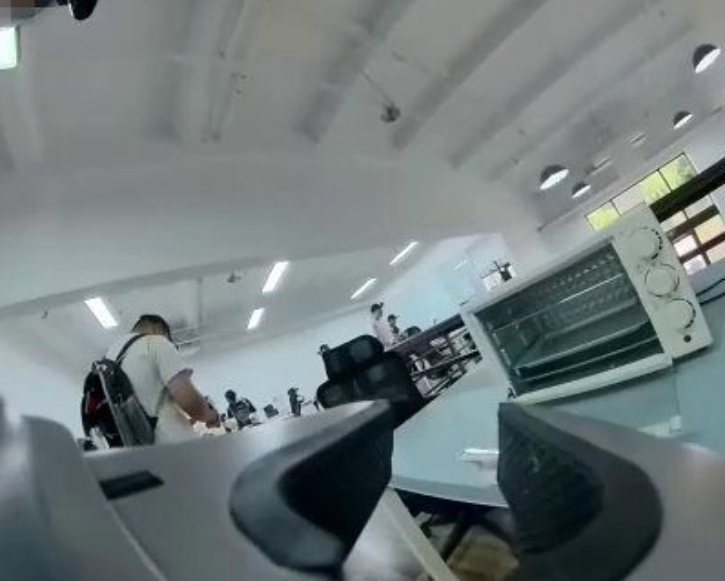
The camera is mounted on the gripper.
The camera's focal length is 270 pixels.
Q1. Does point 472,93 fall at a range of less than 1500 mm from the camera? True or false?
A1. False

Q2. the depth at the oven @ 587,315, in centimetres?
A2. 57.1 cm

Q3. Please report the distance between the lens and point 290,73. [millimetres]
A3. 2365 mm

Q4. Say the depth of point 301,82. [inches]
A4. 99.3 in

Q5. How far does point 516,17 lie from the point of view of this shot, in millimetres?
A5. 2049 mm

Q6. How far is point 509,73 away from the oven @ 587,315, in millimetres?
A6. 4159 mm

